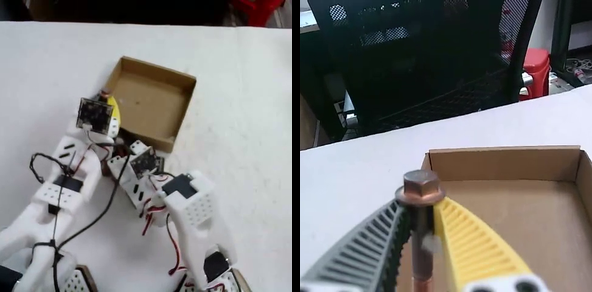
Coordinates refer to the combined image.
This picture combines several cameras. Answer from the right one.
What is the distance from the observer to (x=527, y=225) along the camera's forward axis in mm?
257

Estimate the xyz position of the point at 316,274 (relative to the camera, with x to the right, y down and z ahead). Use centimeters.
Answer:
(-3.8, 3.8, 7.9)

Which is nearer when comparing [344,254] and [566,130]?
[344,254]

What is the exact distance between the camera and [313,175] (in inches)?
13.73

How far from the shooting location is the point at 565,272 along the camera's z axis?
0.223 metres

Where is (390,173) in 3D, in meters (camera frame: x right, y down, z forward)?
(-0.069, 0.034, 0.338)

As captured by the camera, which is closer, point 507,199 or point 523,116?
point 507,199

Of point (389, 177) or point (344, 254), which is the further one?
point (389, 177)

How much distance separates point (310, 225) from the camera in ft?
0.927

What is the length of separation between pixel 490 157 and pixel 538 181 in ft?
0.195

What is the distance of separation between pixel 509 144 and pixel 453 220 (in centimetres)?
26.8

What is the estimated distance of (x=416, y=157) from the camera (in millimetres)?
360

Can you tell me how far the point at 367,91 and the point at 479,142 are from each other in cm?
33.3

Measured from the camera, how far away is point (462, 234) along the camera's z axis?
4.01 inches

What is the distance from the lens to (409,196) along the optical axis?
118mm

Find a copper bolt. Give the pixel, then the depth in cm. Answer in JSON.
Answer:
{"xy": [420, 190], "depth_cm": 11.6}

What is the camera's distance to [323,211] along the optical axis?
11.65 inches

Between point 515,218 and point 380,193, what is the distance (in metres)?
0.149
